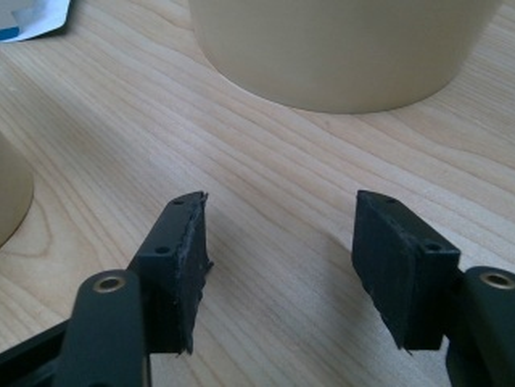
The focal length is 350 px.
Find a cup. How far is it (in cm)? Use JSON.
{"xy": [327, 55], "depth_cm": 12.0}
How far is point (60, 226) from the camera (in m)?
0.115
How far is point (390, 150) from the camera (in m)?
0.132
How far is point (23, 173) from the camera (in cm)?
11.9
